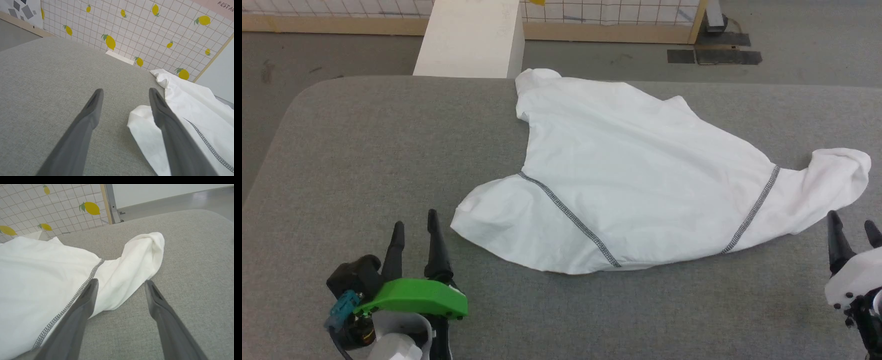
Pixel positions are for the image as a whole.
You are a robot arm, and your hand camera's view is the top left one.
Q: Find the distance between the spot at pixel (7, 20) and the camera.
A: Approx. 40.7 inches
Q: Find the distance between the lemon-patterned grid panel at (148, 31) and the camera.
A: Approx. 30.0 inches
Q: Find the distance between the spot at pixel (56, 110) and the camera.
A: Approx. 7.8 inches
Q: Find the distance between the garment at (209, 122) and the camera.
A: Approx. 11.2 inches
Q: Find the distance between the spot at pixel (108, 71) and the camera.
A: Approx. 12.7 inches
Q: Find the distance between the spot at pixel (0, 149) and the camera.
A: Approx. 5.6 inches
